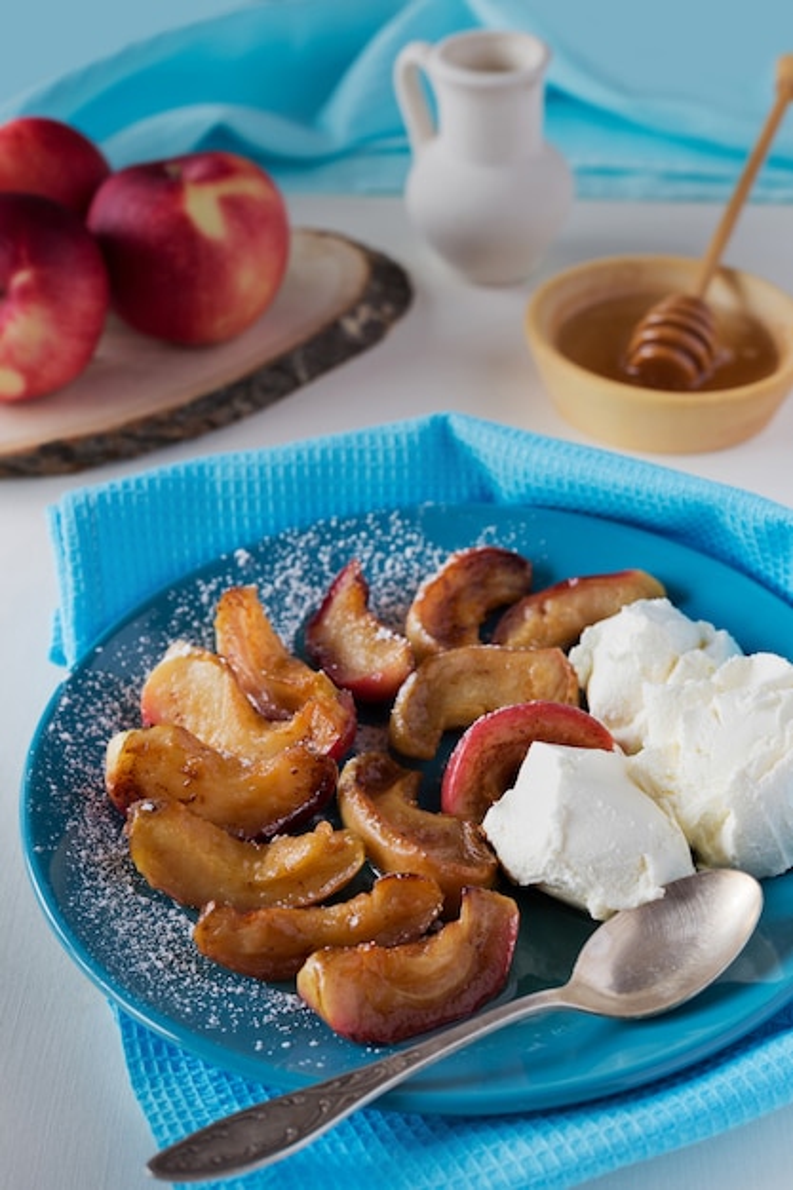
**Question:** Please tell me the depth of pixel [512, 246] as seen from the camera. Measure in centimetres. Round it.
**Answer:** 105 centimetres.

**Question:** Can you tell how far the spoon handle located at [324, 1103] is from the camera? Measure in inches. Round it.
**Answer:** 25 inches.

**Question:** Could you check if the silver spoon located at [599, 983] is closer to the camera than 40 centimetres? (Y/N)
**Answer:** N.

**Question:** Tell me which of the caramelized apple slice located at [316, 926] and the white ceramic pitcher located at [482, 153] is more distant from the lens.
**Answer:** The white ceramic pitcher.

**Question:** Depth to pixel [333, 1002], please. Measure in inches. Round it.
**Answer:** 26 inches.

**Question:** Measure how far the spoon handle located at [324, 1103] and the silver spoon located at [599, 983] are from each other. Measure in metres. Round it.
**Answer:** 0.08 metres.

